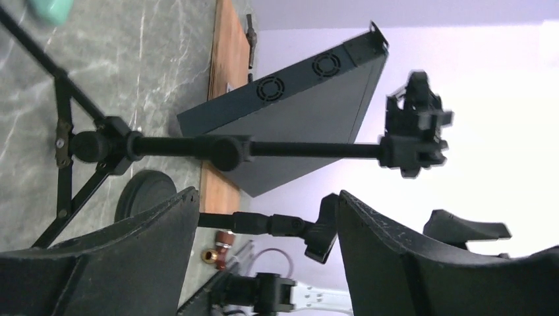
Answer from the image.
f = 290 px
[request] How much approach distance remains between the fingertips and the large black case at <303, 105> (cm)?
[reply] Approx. 23.2 centimeters.
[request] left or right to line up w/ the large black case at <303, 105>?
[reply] Right, that's it.
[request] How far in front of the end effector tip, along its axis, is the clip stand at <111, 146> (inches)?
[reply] 1.9 inches forward.
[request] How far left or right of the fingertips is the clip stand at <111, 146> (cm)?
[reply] Close to 10.9 centimeters to the left.
